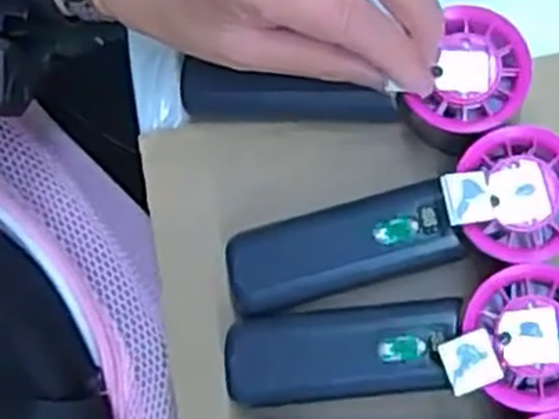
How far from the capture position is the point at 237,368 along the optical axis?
36.5 centimetres

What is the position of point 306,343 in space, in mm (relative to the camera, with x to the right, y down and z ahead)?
(13, 55, 360)

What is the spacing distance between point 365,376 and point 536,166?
0.114 metres

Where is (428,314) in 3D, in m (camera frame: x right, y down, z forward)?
(0.064, 0.044, 0.353)

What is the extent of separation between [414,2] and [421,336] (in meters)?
0.139

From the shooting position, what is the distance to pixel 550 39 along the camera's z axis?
1.313 feet

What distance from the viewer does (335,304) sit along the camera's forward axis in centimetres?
36.7

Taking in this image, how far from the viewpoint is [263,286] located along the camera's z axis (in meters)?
0.364

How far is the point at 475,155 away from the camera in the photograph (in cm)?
34.6

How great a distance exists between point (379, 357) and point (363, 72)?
11.9 centimetres

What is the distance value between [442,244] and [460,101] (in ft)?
0.201

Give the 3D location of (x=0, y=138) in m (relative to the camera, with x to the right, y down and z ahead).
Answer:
(-0.137, -0.037, 0.441)

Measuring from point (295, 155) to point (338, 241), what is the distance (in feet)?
0.212

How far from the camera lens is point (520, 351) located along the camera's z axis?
335 millimetres

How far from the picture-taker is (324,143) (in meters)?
0.407

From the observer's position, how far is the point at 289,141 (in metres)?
0.409

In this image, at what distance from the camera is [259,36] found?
1.106ft
